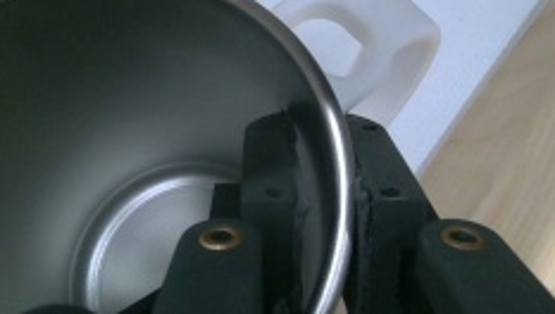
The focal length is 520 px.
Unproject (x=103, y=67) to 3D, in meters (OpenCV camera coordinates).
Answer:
(-0.052, -0.027, 0.151)

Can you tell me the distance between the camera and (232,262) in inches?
2.66

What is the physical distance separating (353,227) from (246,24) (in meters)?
0.05

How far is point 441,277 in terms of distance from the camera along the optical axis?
0.216 feet

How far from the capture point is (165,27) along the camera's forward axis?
0.14 meters

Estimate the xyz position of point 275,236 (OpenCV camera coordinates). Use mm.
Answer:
(0, 12, 80)

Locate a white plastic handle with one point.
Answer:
[398, 32]

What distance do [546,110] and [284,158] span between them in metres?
0.17

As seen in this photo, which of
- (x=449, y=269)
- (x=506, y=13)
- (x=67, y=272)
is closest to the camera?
(x=449, y=269)

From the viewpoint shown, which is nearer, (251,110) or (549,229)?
(251,110)

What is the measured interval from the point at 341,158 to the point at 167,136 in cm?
9.4

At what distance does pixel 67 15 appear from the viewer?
13.0 cm

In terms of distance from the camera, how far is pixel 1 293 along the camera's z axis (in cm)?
14.6

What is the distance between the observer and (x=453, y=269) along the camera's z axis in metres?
0.07

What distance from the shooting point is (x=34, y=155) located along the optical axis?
0.519ft

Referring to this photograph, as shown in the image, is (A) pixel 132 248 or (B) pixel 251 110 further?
(A) pixel 132 248

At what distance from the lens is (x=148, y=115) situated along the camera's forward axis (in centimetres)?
16.6

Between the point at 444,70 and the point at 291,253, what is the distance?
0.16 m
